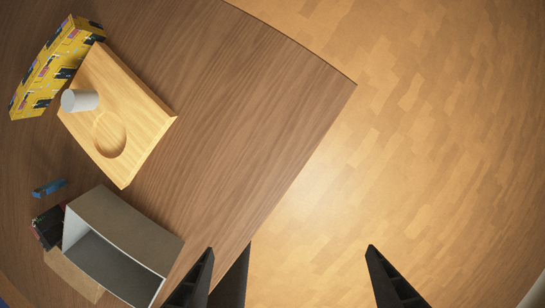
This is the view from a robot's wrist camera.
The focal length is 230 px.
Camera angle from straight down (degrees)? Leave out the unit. 13
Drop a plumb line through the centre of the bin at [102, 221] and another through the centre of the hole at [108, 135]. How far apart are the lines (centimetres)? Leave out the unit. 14.3
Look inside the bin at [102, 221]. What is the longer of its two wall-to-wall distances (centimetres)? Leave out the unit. 13.4
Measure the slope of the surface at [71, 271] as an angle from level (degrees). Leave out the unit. 0
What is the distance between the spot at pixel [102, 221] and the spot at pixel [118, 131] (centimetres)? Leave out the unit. 10.3
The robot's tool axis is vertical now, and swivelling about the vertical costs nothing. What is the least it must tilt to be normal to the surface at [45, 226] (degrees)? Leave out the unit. 90
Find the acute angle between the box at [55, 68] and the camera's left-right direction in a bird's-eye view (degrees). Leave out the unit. 30
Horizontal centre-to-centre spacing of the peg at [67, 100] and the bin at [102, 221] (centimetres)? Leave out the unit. 18.6
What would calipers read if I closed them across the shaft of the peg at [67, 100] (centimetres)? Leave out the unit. 2.5
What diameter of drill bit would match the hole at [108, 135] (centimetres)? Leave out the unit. 5.4
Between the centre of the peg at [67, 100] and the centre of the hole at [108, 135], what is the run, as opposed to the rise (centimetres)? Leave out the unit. 4.9
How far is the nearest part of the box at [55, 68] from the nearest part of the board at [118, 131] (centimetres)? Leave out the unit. 0.5
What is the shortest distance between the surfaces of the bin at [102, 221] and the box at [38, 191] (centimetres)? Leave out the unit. 6.1
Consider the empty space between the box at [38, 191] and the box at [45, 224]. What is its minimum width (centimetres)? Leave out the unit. 2.3
